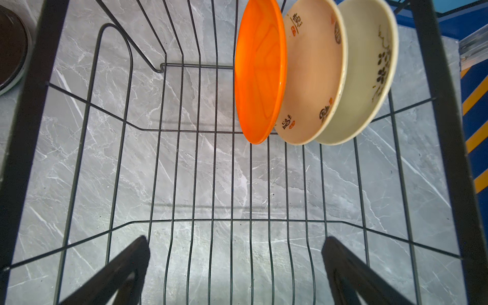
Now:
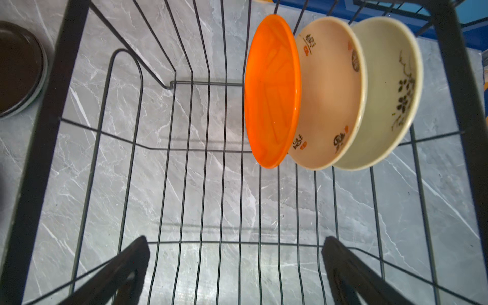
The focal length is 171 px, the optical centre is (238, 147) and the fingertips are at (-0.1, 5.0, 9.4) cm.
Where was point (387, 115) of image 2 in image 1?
[369, 88]
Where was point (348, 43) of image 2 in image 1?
[331, 16]
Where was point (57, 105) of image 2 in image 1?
[44, 71]
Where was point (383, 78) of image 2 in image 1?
[365, 54]
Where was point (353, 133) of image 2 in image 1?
[335, 102]
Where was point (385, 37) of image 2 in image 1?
[366, 13]
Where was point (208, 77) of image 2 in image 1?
[199, 61]
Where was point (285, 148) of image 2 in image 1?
[271, 120]
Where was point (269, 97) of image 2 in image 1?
[259, 79]
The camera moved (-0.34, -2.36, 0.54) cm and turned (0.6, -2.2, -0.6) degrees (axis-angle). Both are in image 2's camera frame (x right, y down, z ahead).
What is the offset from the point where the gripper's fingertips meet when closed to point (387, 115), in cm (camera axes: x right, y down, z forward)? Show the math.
Match in image 1: (369, 88)
Lens distortion: small
Corrected for the turn = (369, 88) rotated by (-0.6, 2.2, 0.6) degrees = (380, 90)
Disparity in y = 90 - 115 = -25 px
Pixels from centre = 90 - 147 = -57 px
Depth = (focal length · move down - pixels from centre · move ahead) / disparity = (171 · (-2.36) - (-57) · 0.54) / (-25) = (-403.56 - (-30.78)) / (-25) = -372.78 / (-25) = 14.9 cm
Right of the camera ≈ 13.1 cm
Down from the camera ≈ -2.6 cm
Offset = (right, down, depth) - fingertips = (13.1, -2.6, 14.9) - (-0.1, 5.0, 9.4) = (13.2, -7.6, 5.5) cm
Between the fingers? no
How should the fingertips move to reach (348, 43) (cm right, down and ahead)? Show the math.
Match in image 1: (331, 16)
Lens distortion: small, but non-square pixels can throw off triangulation
Depth ≈ 14.3 cm
Right of the camera ≈ 9.3 cm
Down from the camera ≈ -8.2 cm
Offset = (right, down, depth) - fingertips = (9.3, -8.2, 14.3) - (-0.1, 5.0, 9.4) = (9.4, -13.2, 4.9) cm
Between the fingers? no
